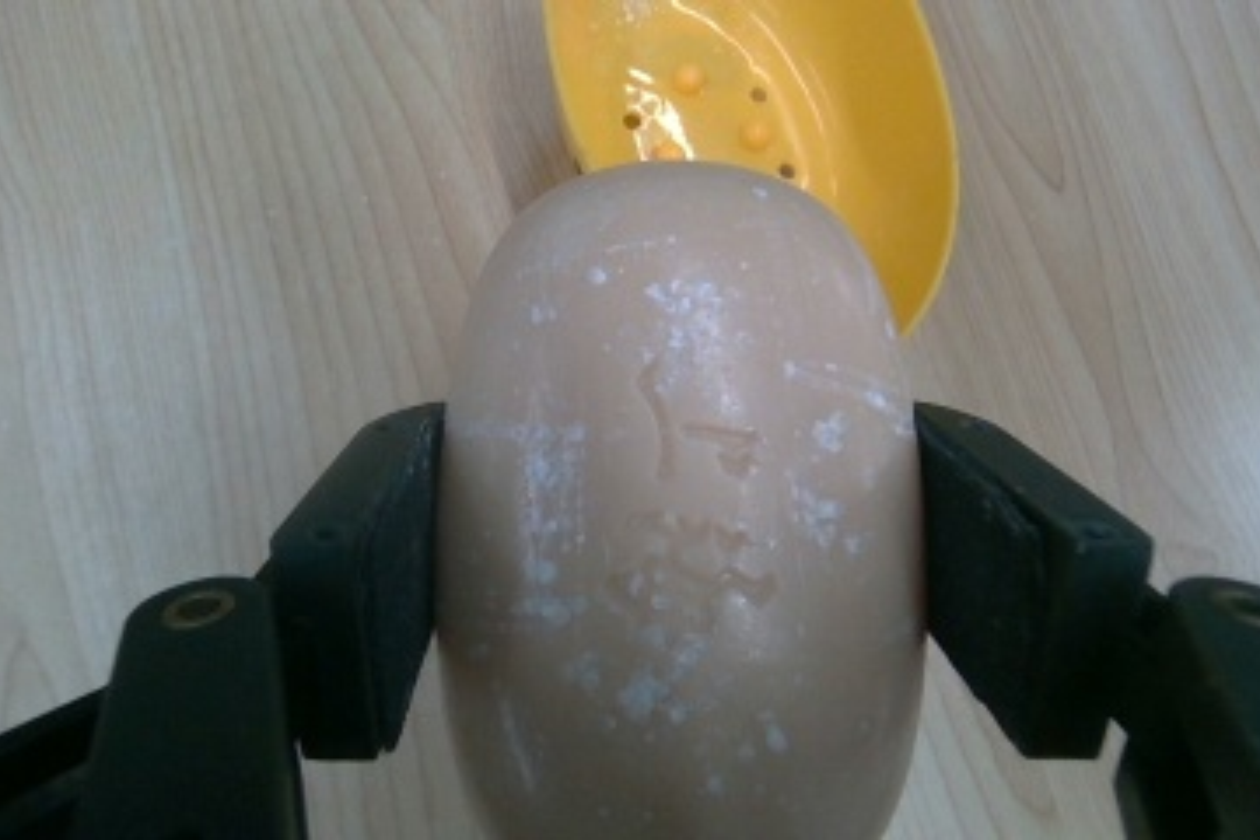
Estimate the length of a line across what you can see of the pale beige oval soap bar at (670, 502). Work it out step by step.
Real span ≈ 4.8 cm
Edge pixels: (439, 502), (918, 502)
Span in the image = 918 − 439 = 479 px
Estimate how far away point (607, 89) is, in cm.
18.9
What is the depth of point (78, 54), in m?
0.200
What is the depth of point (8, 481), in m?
0.181
